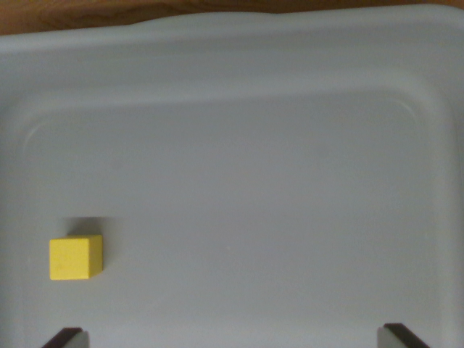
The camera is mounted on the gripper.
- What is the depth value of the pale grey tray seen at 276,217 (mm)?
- Estimated at 517 millimetres.
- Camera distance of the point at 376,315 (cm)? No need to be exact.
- The depth is 51 centimetres.
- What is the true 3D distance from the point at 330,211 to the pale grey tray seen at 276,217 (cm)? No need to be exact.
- Best guess: 6 centimetres.
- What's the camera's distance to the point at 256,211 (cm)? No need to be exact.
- I'd say 52 centimetres.
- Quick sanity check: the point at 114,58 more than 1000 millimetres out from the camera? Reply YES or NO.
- NO
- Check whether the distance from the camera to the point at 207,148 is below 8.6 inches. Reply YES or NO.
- NO
